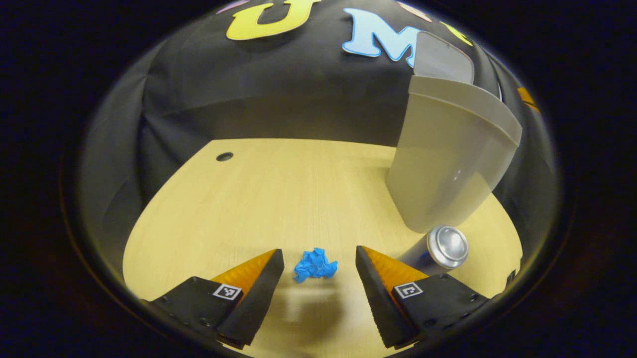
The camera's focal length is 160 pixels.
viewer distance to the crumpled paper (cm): 19.3
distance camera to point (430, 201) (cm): 22.5
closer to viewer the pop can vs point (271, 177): pop can
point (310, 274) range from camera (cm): 18.7
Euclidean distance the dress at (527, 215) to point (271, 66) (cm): Not in the image.
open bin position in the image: (448, 164)
